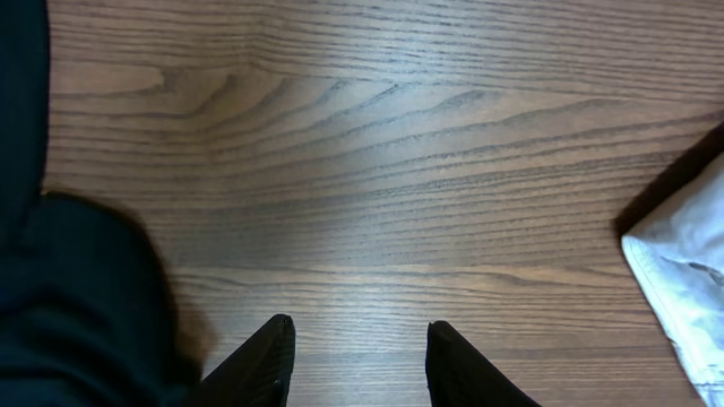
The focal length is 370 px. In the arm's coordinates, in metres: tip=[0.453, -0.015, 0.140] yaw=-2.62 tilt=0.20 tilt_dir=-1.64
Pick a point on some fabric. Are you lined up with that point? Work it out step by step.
Fabric: pixel (674, 242)
Where the gripper would land: (336, 192)
Gap right in the image: about 0.231 m
Gap up in the image: about -0.034 m
Image right, in the arm's axes = (cos(yaw), sin(yaw)) = (cos(-2.62), sin(-2.62)) = (-0.867, -0.498)
Image up, in the arm's axes = (-sin(yaw), cos(yaw)) = (0.498, -0.867)
Move = gap right * image right + gap up * image up = 0.231 * (-0.867, -0.498) + (-0.034) * (0.498, -0.867) = (-0.217, -0.086) m
New position = tip + move = (0.453, -0.015) + (-0.217, -0.086) = (0.236, -0.101) m
Distance to move = sqrt((-0.217)^2 + (-0.086)^2) = 0.233 m
Lined up (within 0.02 m)? 0.233 >= 0.02, so no
